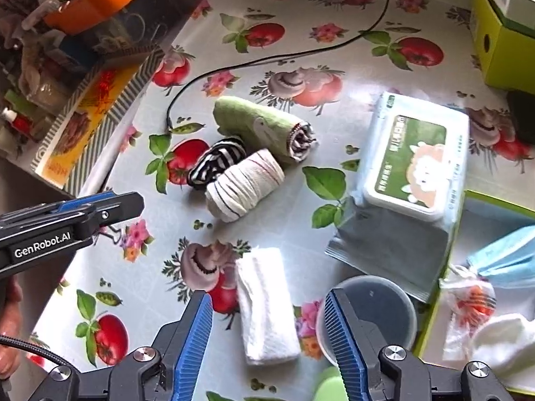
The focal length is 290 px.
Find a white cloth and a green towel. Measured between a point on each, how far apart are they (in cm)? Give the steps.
White cloth: pixel (271, 341), depth: about 23.7 cm
Green towel: pixel (281, 132), depth: about 26.8 cm
Gap across the image: about 18.7 cm
Depth gap = 26.8 - 23.7 = 3.1 cm
Distance = sqrt(gap across the image^2 + depth gap^2) = sqrt(18.7^2 + 3.1^2) = 19.0 cm
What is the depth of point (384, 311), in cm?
18.5
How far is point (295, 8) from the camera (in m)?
0.417
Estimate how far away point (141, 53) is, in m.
0.505
